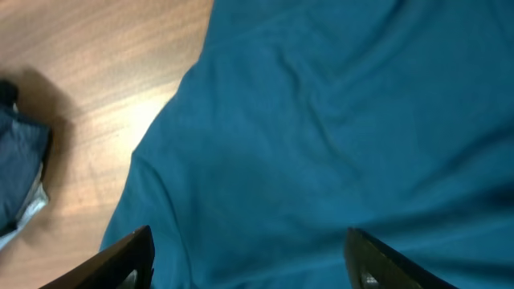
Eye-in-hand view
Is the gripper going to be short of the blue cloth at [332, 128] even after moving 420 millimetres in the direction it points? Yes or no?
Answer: No
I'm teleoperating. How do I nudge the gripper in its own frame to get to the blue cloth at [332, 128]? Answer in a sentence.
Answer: Using the gripper's own axes, the move from the fingertips to the blue cloth at [332, 128] is 85 millimetres right, 32 millimetres down and 197 millimetres forward.
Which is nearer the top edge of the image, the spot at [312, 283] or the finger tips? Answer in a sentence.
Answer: The finger tips are nearer the top of the image than the spot at [312, 283].
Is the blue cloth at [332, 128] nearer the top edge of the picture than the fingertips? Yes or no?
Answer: Yes.
